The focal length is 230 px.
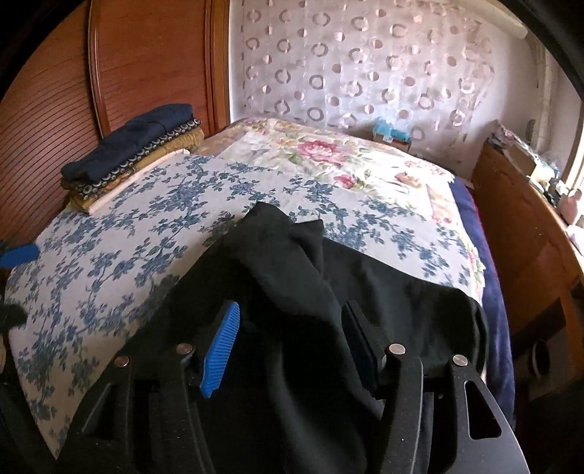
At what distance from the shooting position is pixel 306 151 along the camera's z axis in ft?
3.56

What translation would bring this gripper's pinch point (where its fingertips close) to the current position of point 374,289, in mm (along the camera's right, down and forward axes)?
(69, -2, 56)

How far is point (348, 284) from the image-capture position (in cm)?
19.3

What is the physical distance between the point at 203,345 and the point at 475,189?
2.14m

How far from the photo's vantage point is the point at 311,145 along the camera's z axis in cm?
113.2

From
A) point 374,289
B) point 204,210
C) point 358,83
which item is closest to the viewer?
point 374,289

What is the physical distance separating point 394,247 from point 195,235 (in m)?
0.23

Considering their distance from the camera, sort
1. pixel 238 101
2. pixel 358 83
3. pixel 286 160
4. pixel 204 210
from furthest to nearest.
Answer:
pixel 238 101, pixel 358 83, pixel 286 160, pixel 204 210

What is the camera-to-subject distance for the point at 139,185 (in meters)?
0.33

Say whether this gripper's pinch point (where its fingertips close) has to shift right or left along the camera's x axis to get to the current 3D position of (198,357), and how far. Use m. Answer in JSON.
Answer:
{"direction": "left", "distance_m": 0.033}

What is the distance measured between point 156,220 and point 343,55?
6.022ft

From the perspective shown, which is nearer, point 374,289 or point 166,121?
point 374,289

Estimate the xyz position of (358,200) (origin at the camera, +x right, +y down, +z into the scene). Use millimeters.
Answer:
(96, -69, 315)

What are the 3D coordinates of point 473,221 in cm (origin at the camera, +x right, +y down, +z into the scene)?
(84.7, -12.9, 82.0)

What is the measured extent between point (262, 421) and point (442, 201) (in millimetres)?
1097

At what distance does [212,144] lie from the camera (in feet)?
3.50

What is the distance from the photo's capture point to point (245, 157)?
1.01 meters

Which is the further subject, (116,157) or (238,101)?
(238,101)

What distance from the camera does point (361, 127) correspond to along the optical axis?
165.3 cm

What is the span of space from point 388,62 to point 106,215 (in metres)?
1.91

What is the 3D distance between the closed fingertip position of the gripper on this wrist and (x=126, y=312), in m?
0.17

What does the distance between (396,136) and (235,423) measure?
6.109 feet

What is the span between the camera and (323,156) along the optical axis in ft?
3.46

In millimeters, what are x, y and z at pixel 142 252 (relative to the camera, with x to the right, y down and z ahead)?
(-175, 4, 230)

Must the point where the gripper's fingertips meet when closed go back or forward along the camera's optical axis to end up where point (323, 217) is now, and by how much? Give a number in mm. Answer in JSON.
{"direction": "forward", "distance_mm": 154}

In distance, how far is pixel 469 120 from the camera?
1.20 meters

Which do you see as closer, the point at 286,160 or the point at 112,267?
the point at 112,267
